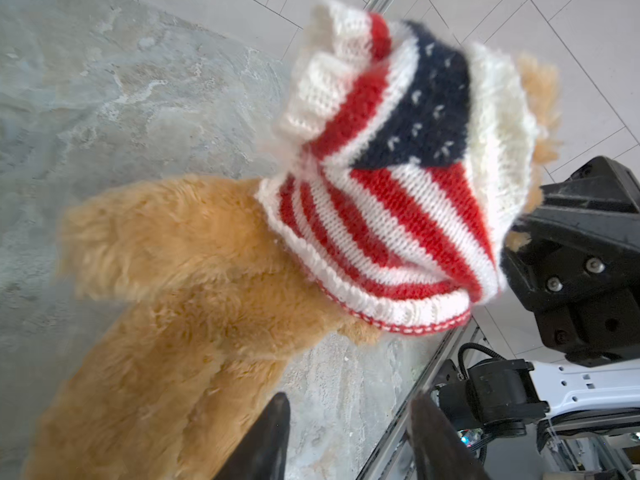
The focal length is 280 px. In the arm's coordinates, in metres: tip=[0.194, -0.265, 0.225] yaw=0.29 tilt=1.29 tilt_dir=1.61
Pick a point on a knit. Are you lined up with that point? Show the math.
Knit: pixel (395, 202)
Where the gripper would land if lowered vertically: (161, 472)
Error right in the image ≈ -0.025 m (measured in the arm's xy plane; from this camera angle, the point appears right of the landing spot)
Error up in the image ≈ 0.035 m
Image right, in the arm's axes = (cos(yaw), sin(yaw)) = (cos(0.29), sin(0.29)) = (0.958, 0.286)
Image up, in the arm's axes = (-sin(yaw), cos(yaw)) = (-0.286, 0.958)
Move = error right × image right + error up × image up = -0.025 × (0.958, 0.286) + 0.035 × (-0.286, 0.958) = (-0.034, 0.026) m
Goal = tip + move = (0.194, -0.265) + (-0.034, 0.026) = (0.160, -0.239) m
Distance to move = √((-0.034)² + 0.026²) = 0.043 m
Lined up (within 0.02 m)? 0.043 ≥ 0.02, so no
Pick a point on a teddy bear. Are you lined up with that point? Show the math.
Teddy bear: pixel (250, 266)
Where the gripper would land if lowered vertically: (161, 472)
Error right in the image ≈ -0.041 m (measured in the arm's xy plane; from this camera angle, the point appears right of the landing spot)
Error up in the image ≈ 0.042 m
Image right, in the arm's axes = (cos(yaw), sin(yaw)) = (cos(0.29), sin(0.29)) = (0.958, 0.286)
Image up, in the arm's axes = (-sin(yaw), cos(yaw)) = (-0.286, 0.958)
Move = error right × image right + error up × image up = -0.041 × (0.958, 0.286) + 0.042 × (-0.286, 0.958) = (-0.051, 0.029) m
Goal = tip + move = (0.194, -0.265) + (-0.051, 0.029) = (0.143, -0.236) m
Distance to move = √((-0.051)² + 0.029²) = 0.059 m
Lined up (within 0.02 m)? 0.059 ≥ 0.02, so no
